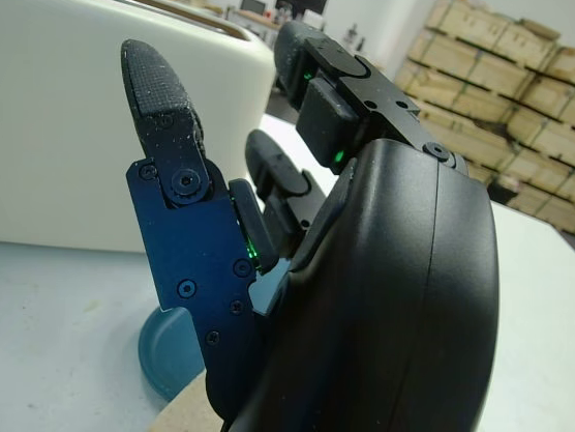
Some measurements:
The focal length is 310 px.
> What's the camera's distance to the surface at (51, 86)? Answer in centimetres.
17.2 cm
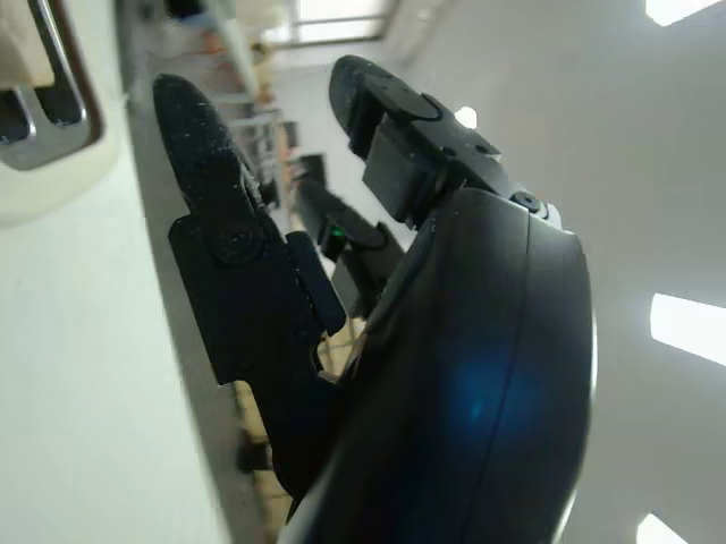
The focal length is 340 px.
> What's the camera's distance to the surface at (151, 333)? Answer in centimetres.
46.1 cm
